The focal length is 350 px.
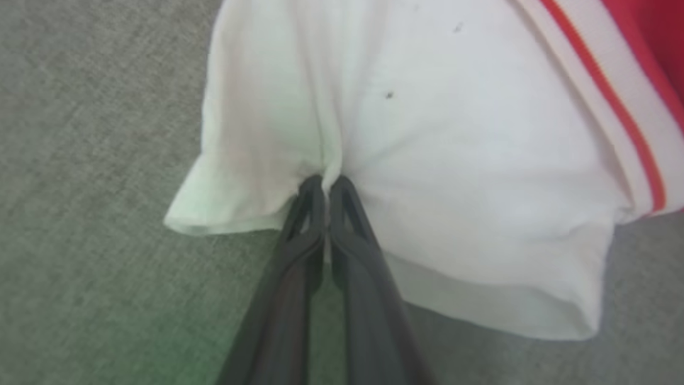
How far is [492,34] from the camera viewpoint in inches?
3.68

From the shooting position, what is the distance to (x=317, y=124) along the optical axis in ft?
0.304

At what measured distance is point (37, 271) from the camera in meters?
0.092

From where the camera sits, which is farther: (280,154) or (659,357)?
(659,357)

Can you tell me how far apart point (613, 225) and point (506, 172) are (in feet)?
0.126

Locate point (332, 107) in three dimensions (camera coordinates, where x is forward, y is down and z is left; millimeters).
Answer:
(93, -23, 3)

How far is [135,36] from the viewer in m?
0.092

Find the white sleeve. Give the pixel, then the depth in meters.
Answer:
(427, 115), 0.094 meters

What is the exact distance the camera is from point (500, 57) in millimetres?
93

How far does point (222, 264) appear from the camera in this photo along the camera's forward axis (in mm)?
94

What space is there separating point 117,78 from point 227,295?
6.7 centimetres

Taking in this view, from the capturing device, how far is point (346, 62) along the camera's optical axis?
3.65 inches

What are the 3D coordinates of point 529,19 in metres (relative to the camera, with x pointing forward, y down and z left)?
(0.093, -0.049, -0.053)

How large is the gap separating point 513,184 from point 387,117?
40 millimetres

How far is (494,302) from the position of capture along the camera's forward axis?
0.330 feet

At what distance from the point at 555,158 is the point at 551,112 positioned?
0.042 ft
